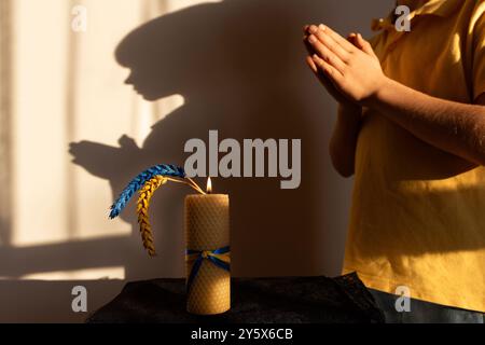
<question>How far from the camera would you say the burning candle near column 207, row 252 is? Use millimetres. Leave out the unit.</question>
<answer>549</answer>
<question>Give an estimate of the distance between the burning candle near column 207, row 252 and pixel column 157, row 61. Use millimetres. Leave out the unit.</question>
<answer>381</answer>
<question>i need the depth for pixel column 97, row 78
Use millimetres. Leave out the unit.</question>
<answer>801</answer>
